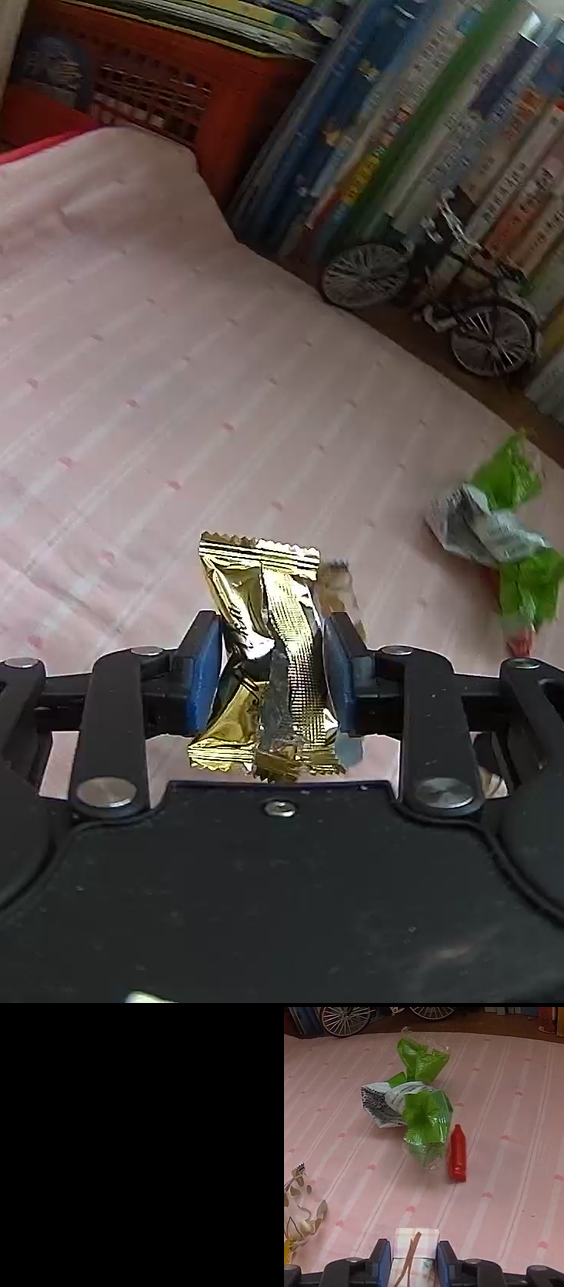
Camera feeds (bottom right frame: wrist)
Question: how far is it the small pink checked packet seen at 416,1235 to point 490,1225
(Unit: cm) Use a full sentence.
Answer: The direct distance between the small pink checked packet seen at 416,1235 and point 490,1225 works out to 5.7 cm.

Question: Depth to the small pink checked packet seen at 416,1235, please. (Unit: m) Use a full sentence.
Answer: The range from the camera to the small pink checked packet seen at 416,1235 is 0.147 m.

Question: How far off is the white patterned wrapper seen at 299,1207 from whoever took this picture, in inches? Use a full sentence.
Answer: From the viewpoint of this photo, the white patterned wrapper seen at 299,1207 is 7.8 in away.

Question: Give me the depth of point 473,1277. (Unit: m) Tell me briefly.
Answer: Point 473,1277 sits 0.092 m from the camera.

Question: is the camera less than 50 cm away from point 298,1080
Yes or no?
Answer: yes

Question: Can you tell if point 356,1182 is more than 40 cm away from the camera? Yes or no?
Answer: no

